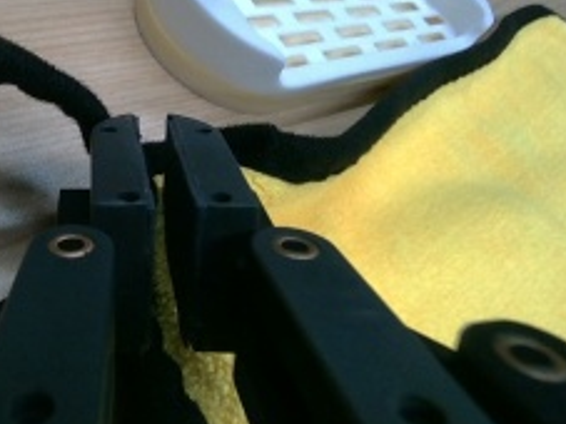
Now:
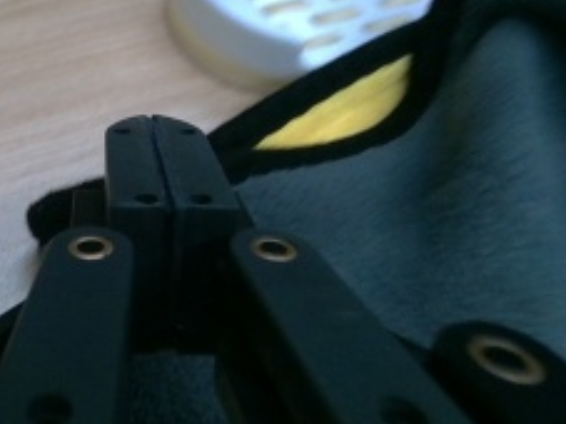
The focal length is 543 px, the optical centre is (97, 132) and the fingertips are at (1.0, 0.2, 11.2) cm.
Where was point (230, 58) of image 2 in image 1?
[207, 67]
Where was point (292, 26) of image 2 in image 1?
[273, 42]
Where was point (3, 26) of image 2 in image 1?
out of view
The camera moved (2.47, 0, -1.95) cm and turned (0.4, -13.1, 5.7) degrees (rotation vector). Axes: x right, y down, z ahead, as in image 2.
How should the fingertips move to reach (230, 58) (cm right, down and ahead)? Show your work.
In image 1: (207, 67)
Lens distortion: small
Corrected for the turn = (207, 67) rotated by (-0.4, 13.1, -5.7) degrees = (337, 48)
Disparity in x = 337 - 230 = 107 px
Pixels from centre = 337 - 97 = 240 px
Depth = (focal length × move right - pixels from centre × move ahead) / disparity = (543 × 2.47 - 240 × (-1.95)) / 107 = (1341.21 - (-468)) / 107 = 1809.21 / 107 = 16.9 cm
Right of the camera = (x - centre x) × depth / focal length = (230 - 97) × 16.9 / 543 = 4.1 cm
Down from the camera = (y - centre y) × depth / focal length = (58 - 132) × 16.9 / 543 = -2.3 cm
From the fingertips = (right, down, depth) - fingertips = (4.1, -2.3, 16.9) - (1.0, 0.2, 11.2) = (3.1, -2.5, 5.7) cm
Between the fingers? no
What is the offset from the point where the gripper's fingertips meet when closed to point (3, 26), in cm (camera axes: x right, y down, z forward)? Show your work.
In image 1: out of view, so can't triangulate
Depth by eye ≈ 18.1 cm
Right of the camera = (x - centre x) × depth / focal length = (3 - 97) × 18.1 / 543 = -3.1 cm
Down from the camera = (y - centre y) × depth / focal length = (26 - 132) × 18.1 / 543 = -3.5 cm
From the fingertips = (right, down, depth) - fingertips = (-3.1, -3.5, 18.1) - (1.0, 0.2, 11.2) = (-4.1, -3.7, 6.9) cm
Between the fingers? no
